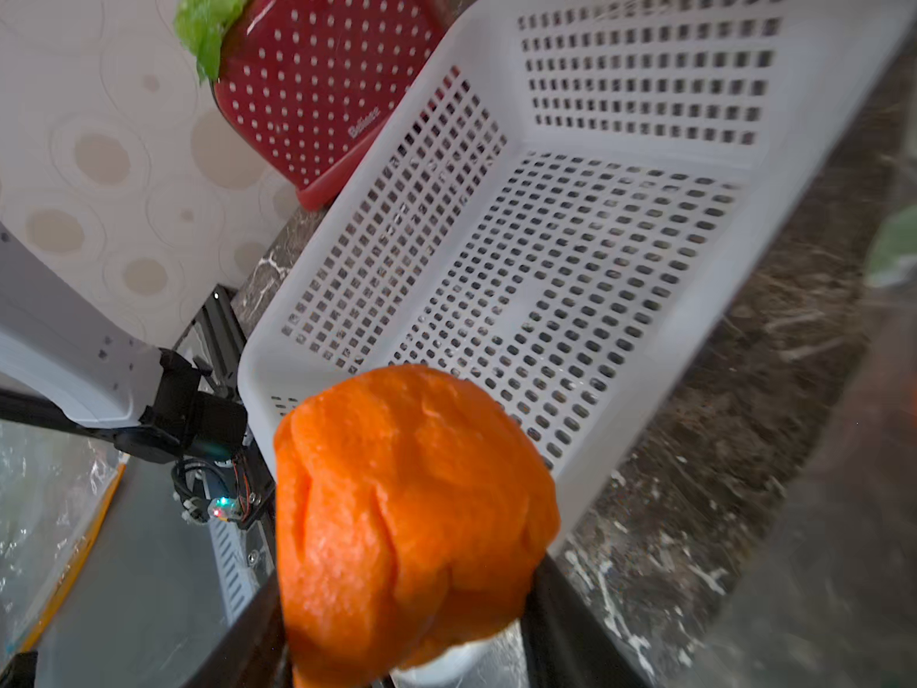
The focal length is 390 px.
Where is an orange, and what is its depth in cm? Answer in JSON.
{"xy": [414, 513], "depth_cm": 7.0}
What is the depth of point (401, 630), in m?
0.069
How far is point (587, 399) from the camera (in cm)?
25.4
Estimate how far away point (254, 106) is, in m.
0.422
